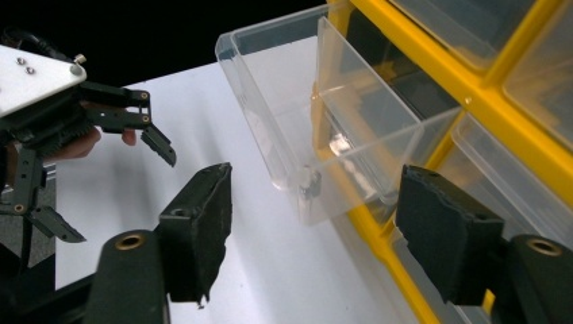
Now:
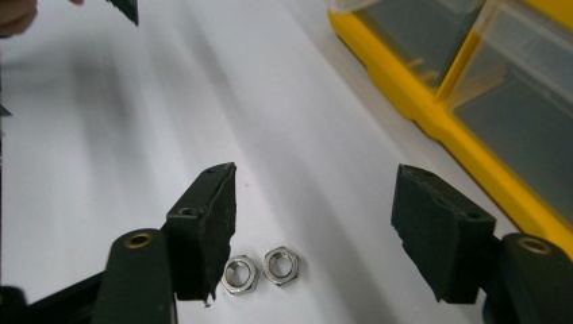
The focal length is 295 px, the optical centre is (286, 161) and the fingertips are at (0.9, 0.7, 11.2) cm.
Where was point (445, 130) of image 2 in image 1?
[386, 258]
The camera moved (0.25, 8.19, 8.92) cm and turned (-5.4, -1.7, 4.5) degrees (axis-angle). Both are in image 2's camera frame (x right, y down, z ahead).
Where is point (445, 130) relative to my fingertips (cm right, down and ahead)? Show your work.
Match in image 1: (386, 258)
Lens distortion: small
With the camera's turn undone = (386, 258) rotated by (5.4, 1.7, -4.5) degrees = (399, 221)
Disparity in y = 221 - 130 = 91 px
Pixels from centre = 221 - 161 = 60 px
Depth = (focal length * move down - pixels from centre * move ahead) / disparity = (295 * 8.19 - 60 * 8.92) / 91 = (2416.05 - 535.2) / 91 = 1880.85 / 91 = 20.7 cm
Right of the camera = (x - centre x) * depth / focal length = (445 - 286) * 20.7 / 295 = 11.2 cm
Down from the camera = (y - centre y) * depth / focal length = (130 - 161) * 20.7 / 295 = -2.2 cm
From the fingertips = (right, down, depth) - fingertips = (11.2, -2.2, 20.7) - (0.9, 0.7, 11.2) = (10.3, -2.9, 9.5) cm
Would the fingertips close on that exact spot? no
